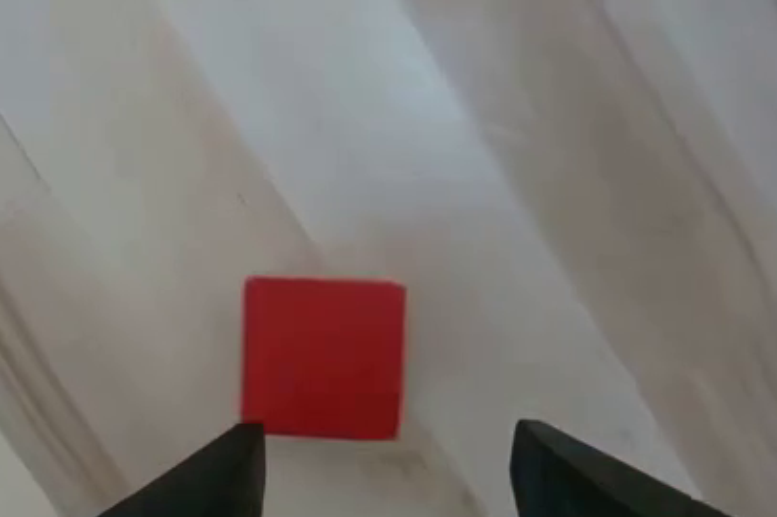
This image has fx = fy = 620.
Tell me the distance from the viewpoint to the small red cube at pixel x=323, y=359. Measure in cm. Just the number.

11.1

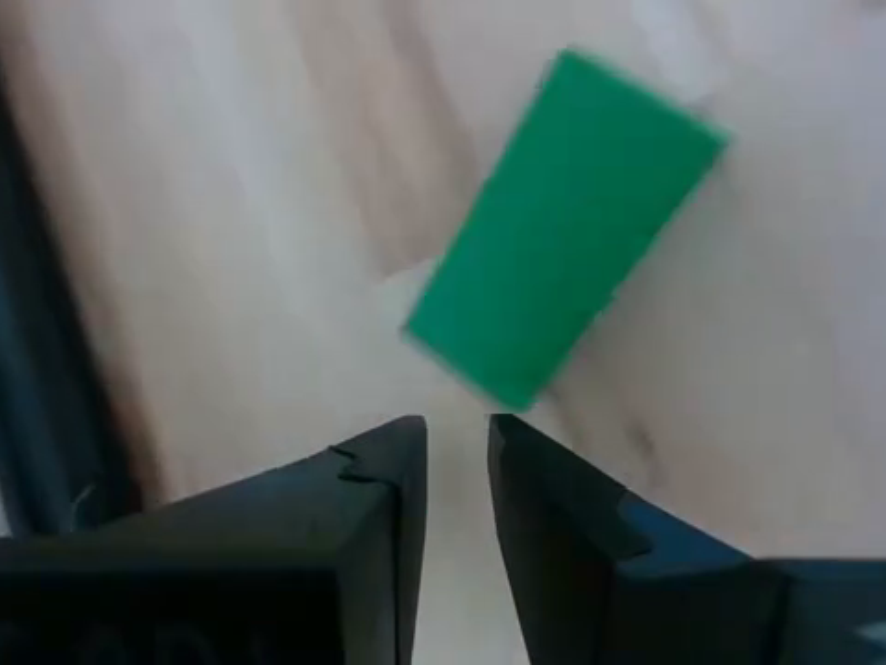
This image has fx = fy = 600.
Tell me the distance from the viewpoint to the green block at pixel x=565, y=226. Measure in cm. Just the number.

10.3

